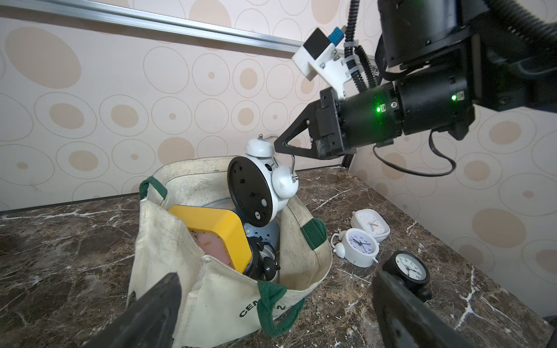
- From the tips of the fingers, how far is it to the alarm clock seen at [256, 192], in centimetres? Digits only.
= 21.3
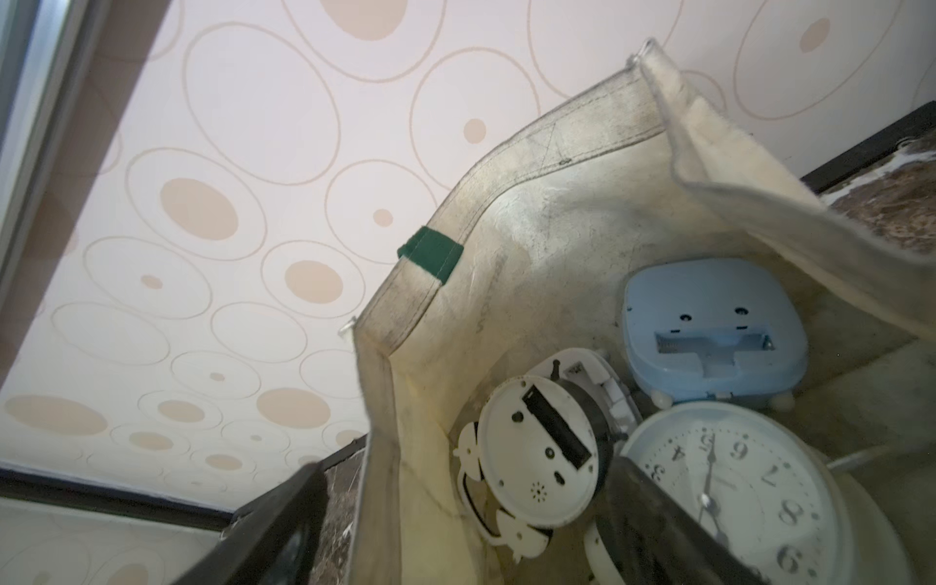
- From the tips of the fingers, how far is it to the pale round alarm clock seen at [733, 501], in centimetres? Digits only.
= 15.2
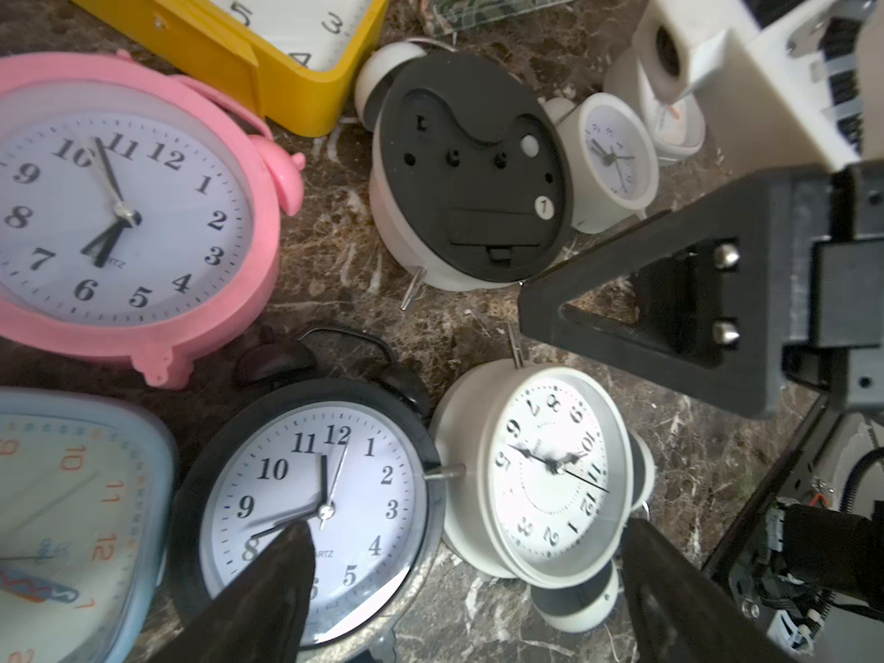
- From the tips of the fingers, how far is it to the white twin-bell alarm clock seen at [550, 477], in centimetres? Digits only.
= 10.9
